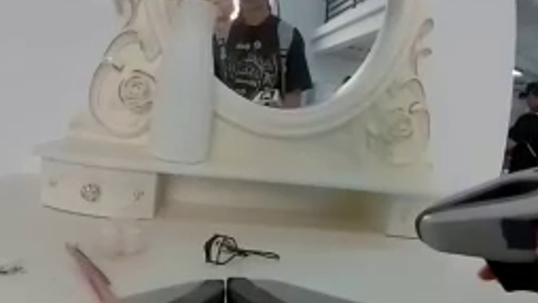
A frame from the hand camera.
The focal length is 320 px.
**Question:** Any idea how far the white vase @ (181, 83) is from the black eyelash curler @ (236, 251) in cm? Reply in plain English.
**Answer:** It's about 23.9 cm.

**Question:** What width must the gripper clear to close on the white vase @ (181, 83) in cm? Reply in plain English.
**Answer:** Close to 8.4 cm.

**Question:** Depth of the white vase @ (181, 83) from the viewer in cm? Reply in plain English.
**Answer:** 44.7 cm.

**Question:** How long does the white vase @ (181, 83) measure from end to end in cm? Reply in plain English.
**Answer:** around 23.2 cm

